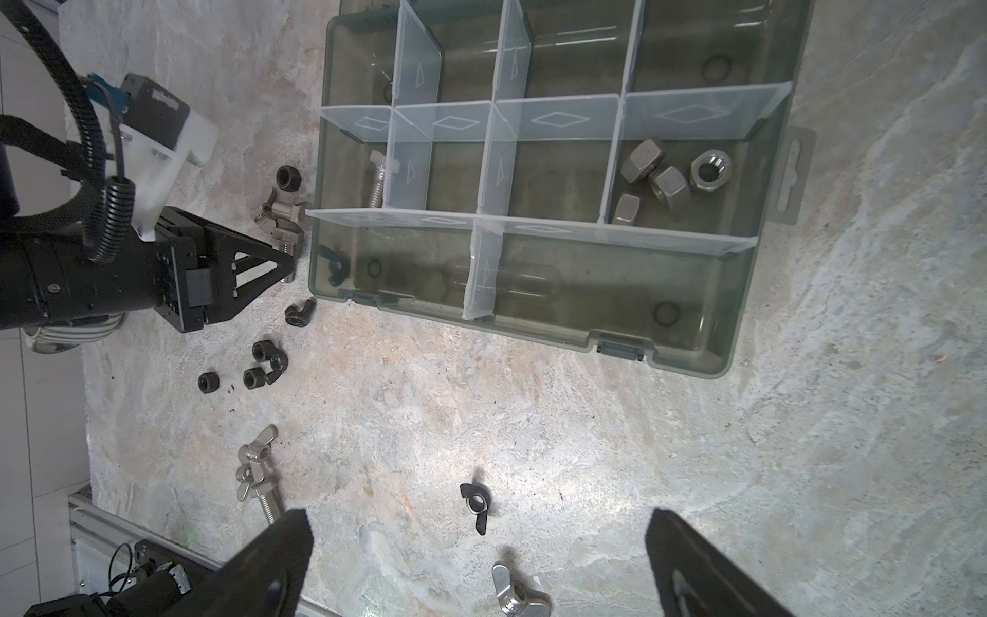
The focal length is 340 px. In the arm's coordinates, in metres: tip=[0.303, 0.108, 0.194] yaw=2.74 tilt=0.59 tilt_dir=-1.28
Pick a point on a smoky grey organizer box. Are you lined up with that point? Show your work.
Smoky grey organizer box: pixel (505, 99)
Going straight down, the gripper lands at: (567, 398)
Offset right in the image ≈ -0.032 m
Offset up in the image ≈ 0.186 m
Image right, in the arm's axes = (cos(yaw), sin(yaw)) = (cos(2.74), sin(2.74)) = (-0.920, 0.391)
Image up, in the arm's axes = (-sin(yaw), cos(yaw)) = (-0.391, -0.920)
Move = offset right * image right + offset up * image up = -0.032 * (-0.920, 0.391) + 0.186 * (-0.391, -0.920) = (-0.043, -0.184) m
New position = tip + move = (0.303, 0.108) + (-0.043, -0.184) = (0.260, -0.076) m
Length of the move = sqrt((-0.043)^2 + (-0.184)^2) = 0.189 m
Lined up (within 0.02 m)? 0.189 >= 0.02, so no
